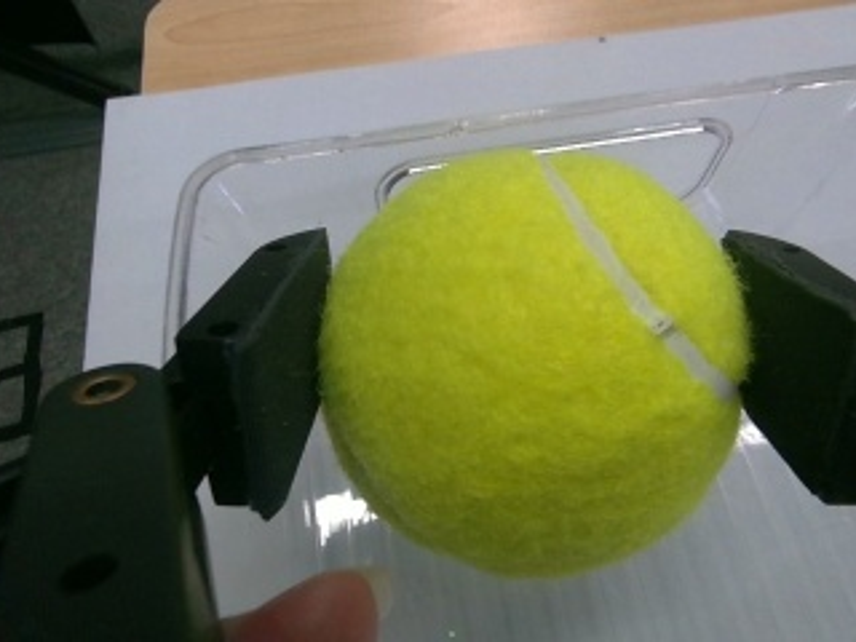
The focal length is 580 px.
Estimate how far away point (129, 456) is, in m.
0.06
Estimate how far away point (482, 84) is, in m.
0.23
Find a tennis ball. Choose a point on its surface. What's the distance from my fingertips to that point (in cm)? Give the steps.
Where the fingertips would meet: pixel (512, 296), depth ~ 10.8 cm
Tennis ball: pixel (530, 362), depth ~ 5.9 cm
Ahead = object depth - fingertip depth = 5.9 - 10.8 = -4.9 cm
Right of the fingertips ~ 0.0 cm
Down from the fingertips ~ 0.9 cm
Total distance = sqrt(ahead**2 + right**2 + down**2) = sqrt((-4.9)**2 + 0.0**2 + 0.9**2) = 5.0 cm
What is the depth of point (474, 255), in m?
0.06
